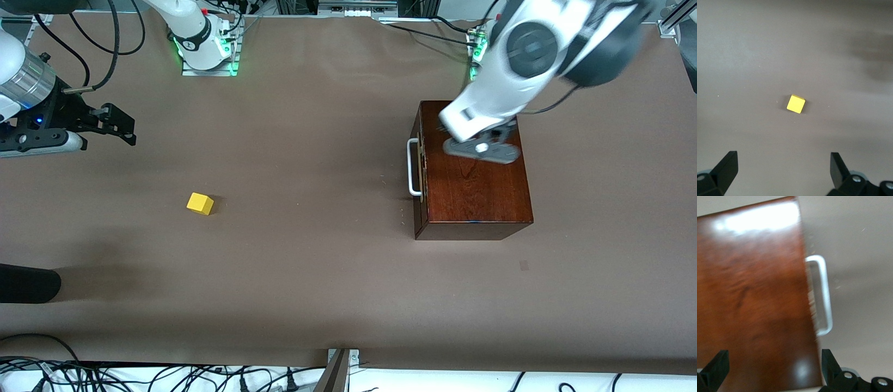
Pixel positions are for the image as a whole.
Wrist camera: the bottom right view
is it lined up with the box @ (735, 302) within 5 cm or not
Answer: no
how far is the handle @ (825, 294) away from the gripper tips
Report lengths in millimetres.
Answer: 341 mm
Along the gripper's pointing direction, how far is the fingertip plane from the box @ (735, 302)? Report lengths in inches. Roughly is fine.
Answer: 4 in
